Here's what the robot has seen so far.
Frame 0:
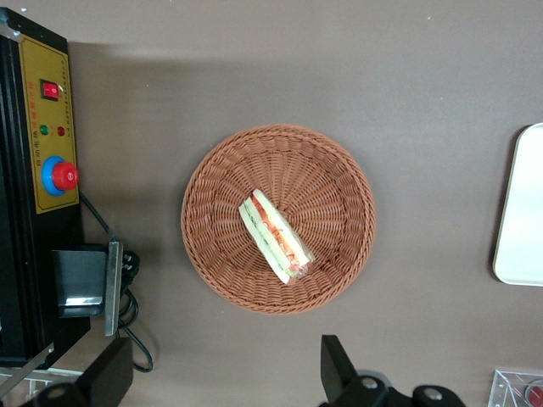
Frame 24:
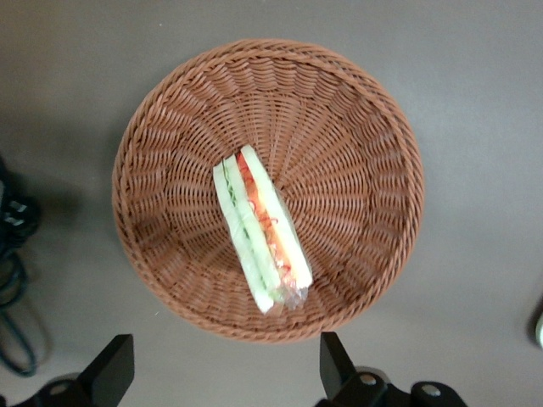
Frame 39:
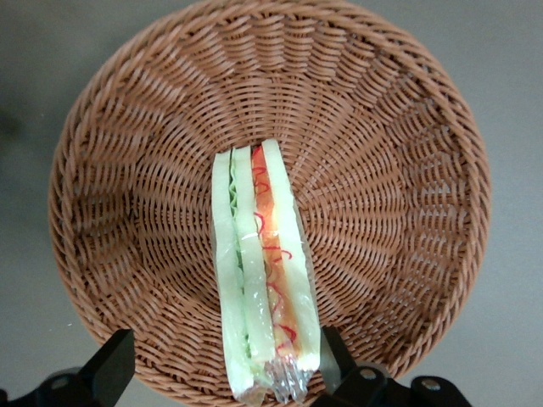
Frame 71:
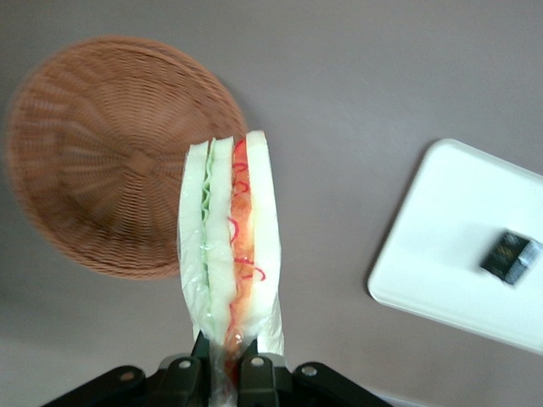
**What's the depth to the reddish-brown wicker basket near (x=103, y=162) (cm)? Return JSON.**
{"result_cm": 43.3}

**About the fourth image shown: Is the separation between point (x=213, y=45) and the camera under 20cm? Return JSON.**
{"result": false}

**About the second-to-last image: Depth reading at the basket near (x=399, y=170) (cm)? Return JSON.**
{"result_cm": 25.8}

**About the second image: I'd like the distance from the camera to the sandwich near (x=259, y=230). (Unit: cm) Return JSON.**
{"result_cm": 27.6}

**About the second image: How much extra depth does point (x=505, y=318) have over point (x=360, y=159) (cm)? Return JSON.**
{"result_cm": 6.4}

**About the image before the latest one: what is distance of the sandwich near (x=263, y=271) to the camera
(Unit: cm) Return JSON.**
{"result_cm": 17.9}

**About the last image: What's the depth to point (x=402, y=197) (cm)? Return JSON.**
{"result_cm": 48.6}

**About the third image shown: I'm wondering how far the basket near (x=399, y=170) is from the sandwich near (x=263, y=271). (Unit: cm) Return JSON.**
{"result_cm": 14.5}

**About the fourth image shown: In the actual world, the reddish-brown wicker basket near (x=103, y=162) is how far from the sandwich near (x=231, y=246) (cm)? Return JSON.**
{"result_cm": 37.2}

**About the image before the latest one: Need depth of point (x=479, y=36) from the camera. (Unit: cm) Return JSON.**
{"result_cm": 25.5}

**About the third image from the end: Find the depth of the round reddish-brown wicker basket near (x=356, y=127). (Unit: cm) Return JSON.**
{"result_cm": 32.8}

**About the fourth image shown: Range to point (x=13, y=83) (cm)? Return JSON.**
{"result_cm": 41.7}

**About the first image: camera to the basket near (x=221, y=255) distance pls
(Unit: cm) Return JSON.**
{"result_cm": 54.9}

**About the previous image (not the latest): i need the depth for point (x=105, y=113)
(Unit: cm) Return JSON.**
{"result_cm": 20.4}

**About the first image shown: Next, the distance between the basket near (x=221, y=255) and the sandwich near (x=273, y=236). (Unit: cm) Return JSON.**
{"result_cm": 12.8}

